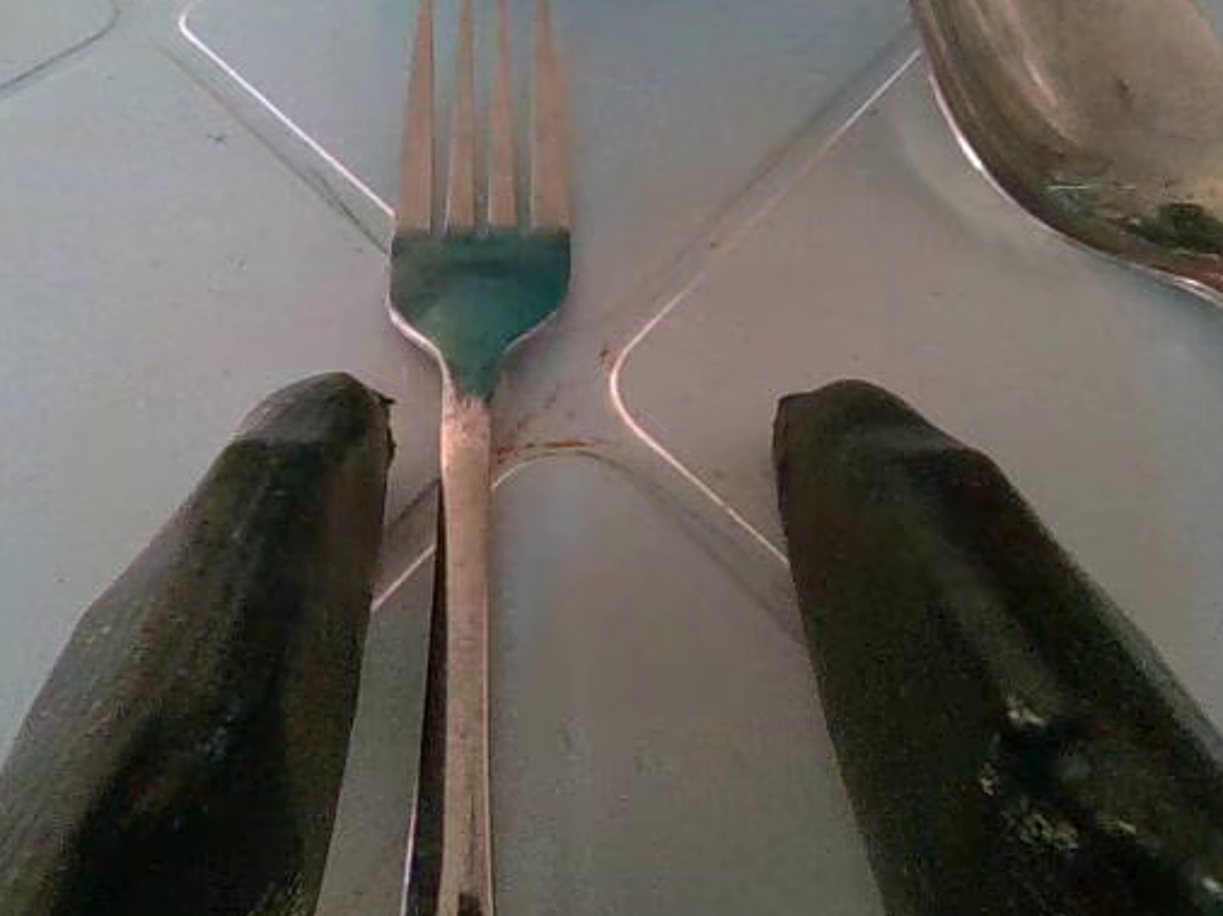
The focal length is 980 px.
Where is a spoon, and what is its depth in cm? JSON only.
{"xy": [1062, 59], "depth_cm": 11.8}
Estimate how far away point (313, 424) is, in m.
0.095
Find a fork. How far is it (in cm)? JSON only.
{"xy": [472, 274], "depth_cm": 12.2}
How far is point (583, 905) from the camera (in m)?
0.081
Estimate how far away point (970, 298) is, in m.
0.120
